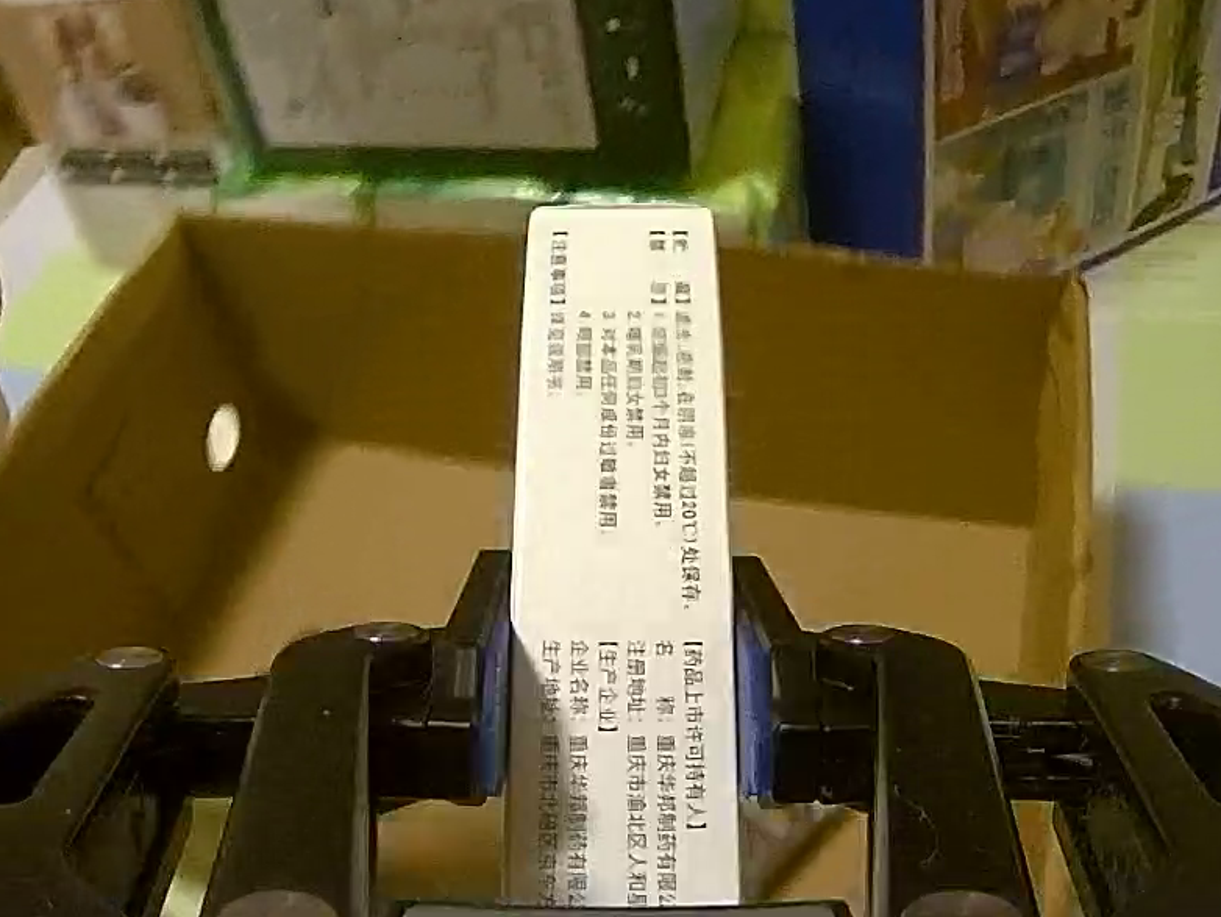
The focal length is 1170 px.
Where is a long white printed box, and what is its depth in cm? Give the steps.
Pixel: (623, 735)
Endpoints: (512, 556), (729, 556)
Size in the image = 729 - 512 = 217 px
Actual size: about 2.3 cm
Depth = focal length * actual size / size in the image = 1170 * 2.3 / 217 = 12.4 cm
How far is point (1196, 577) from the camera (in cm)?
39.9
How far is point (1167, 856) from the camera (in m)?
0.060
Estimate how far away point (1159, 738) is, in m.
0.075
